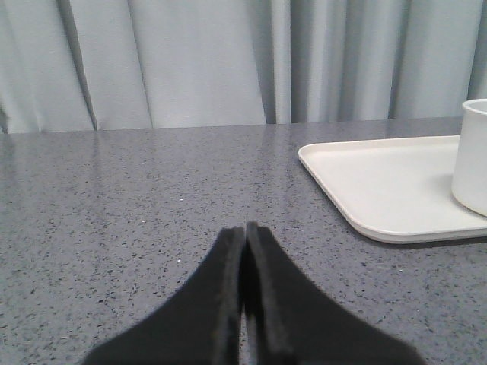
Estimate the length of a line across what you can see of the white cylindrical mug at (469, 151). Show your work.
True size ~ 9.4 cm
Edges: (469, 100), (469, 207)
Size in the image = 207 - 100 = 107 px
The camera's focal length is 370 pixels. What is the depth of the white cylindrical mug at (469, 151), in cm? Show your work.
Distance from the camera = focal length * true size / size in the image = 370 * 9.4 / 107 = 32.5 cm
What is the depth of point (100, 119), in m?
0.59
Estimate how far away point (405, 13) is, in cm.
59.2
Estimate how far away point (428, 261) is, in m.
0.26
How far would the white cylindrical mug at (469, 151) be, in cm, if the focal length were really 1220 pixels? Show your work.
Distance from the camera = focal length * true size / size in the image = 1220 * 9.4 / 107 = 107.2 cm
